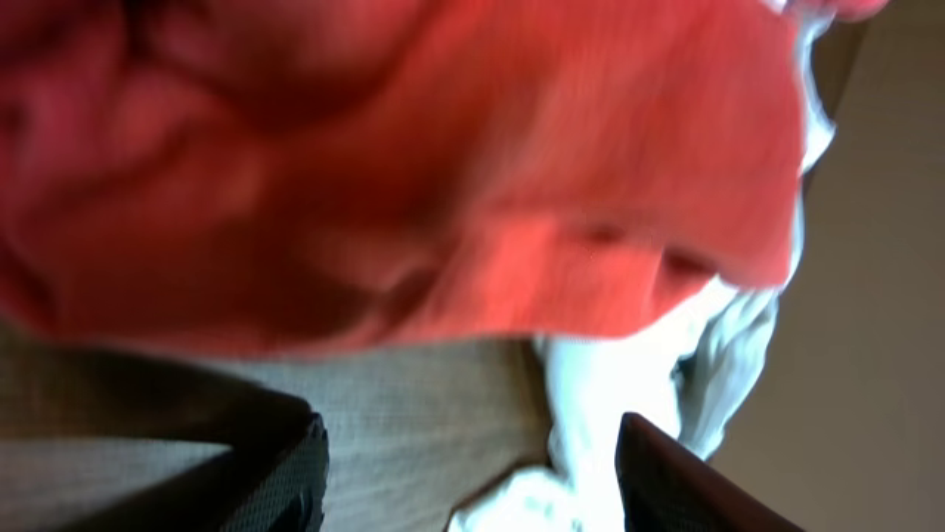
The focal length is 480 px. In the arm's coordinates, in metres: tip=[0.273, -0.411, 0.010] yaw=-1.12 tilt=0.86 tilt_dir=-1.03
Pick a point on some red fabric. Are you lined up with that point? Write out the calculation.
Red fabric: pixel (316, 176)
Going straight down, the gripper lands at: (380, 382)
Offset right in the image ≈ -0.019 m
Offset up in the image ≈ 0.053 m
Image right, in the arm's axes = (cos(yaw), sin(yaw)) = (cos(-1.12), sin(-1.12)) = (0.436, -0.900)
Image up, in the arm's axes = (-sin(yaw), cos(yaw)) = (0.900, 0.436)
Move = offset right × image right + offset up × image up = -0.019 × (0.436, -0.900) + 0.053 × (0.900, 0.436) = (0.039, 0.040) m
Target = tip + move = (0.273, -0.411) + (0.039, 0.040) = (0.312, -0.371) m
Distance to move = √(0.039² + 0.040²) = 0.056 m
Lined up (within 0.02 m)? 0.056 ≥ 0.02, so no
